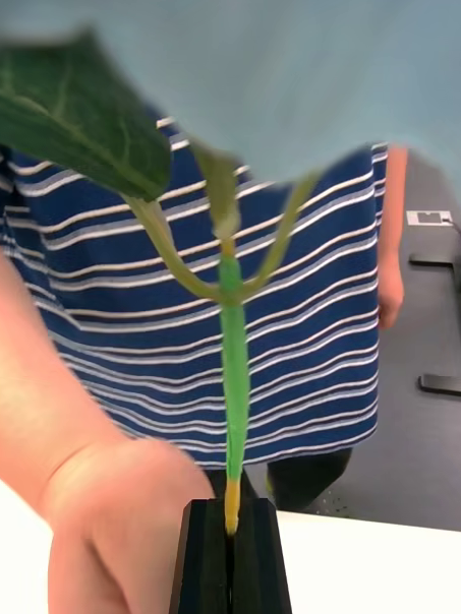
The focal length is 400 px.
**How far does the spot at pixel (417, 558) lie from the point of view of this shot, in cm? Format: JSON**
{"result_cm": 39.2}

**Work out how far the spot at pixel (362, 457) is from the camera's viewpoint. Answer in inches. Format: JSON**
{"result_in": 49.0}

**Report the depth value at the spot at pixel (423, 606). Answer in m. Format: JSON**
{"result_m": 0.364}

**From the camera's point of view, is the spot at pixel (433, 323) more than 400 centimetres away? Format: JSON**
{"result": false}

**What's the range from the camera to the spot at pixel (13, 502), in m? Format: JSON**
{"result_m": 0.482}

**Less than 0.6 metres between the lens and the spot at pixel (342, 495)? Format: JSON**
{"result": false}

